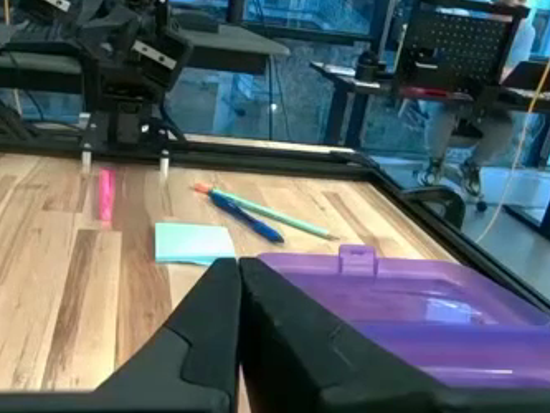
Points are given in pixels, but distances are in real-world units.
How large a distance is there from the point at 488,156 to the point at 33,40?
102.55 inches

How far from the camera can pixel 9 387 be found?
0.31 metres

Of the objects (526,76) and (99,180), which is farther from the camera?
(526,76)

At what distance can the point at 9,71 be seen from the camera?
3.173 ft

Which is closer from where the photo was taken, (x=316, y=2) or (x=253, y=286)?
(x=253, y=286)

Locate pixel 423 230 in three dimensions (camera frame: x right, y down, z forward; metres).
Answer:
(0.175, 0.028, 0.681)

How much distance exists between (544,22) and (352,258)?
13.728 feet

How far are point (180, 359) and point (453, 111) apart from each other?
9.958 ft

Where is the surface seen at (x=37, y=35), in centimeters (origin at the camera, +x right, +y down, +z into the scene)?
(-53.8, -38.9, 113.0)

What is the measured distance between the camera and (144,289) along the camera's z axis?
1.435ft

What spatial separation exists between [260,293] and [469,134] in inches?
124.07

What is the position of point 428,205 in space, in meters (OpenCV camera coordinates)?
(0.191, -0.002, 0.717)

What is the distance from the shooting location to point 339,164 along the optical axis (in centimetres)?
83.5

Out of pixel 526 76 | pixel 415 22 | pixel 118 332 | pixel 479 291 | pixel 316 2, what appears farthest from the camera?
pixel 316 2

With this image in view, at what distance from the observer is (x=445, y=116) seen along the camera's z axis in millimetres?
2968

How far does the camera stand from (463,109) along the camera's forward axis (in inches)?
110.52

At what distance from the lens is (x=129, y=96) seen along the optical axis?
709 millimetres

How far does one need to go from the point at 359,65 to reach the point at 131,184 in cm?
217.9

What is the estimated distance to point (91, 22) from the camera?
1.659ft

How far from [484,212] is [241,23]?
2.54m

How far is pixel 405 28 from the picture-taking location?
92.74 inches

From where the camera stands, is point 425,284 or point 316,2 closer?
point 425,284

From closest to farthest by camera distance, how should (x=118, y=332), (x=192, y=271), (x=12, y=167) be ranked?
(x=118, y=332) → (x=192, y=271) → (x=12, y=167)
